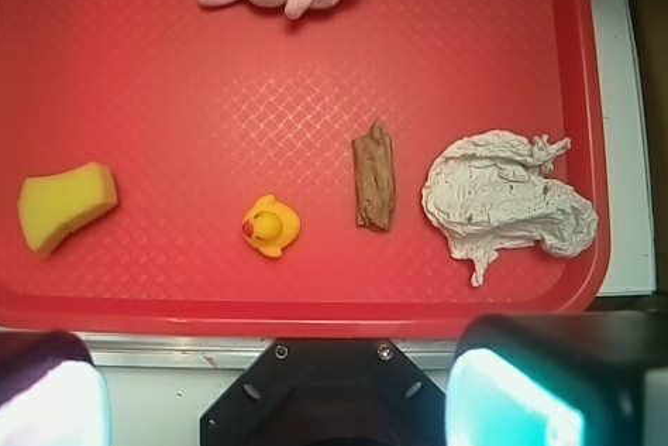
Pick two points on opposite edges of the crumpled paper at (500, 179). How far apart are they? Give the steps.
Physical span ≈ 7.5 cm
Opposite edges: (486, 132), (520, 247)
Apparent span = √((520 − 486)² + (247 − 132)²) = 120 px
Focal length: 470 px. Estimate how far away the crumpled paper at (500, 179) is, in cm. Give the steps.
Depth = focal length × physical span ÷ apparent span = 470 × 7.5 ÷ 120 = 29.4 cm
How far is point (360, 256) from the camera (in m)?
0.302
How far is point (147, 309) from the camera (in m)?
0.297
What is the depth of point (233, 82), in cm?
31.7
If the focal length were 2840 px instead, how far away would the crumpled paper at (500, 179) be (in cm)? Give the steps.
Depth = focal length × physical span ÷ apparent span = 2840 × 7.5 ÷ 120 = 177.5 cm
